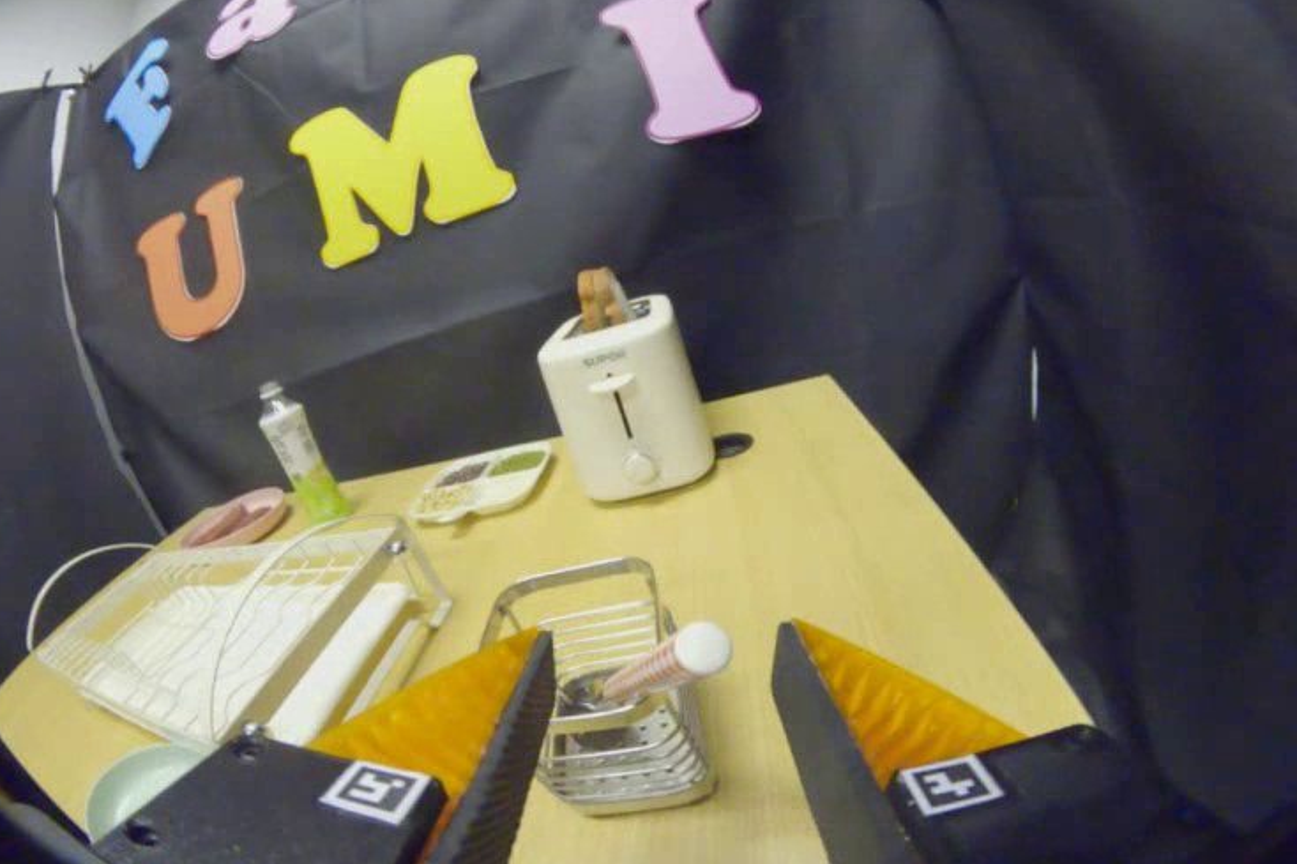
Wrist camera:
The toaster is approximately 124 mm in width.
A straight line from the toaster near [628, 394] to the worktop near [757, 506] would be 144 mm long.
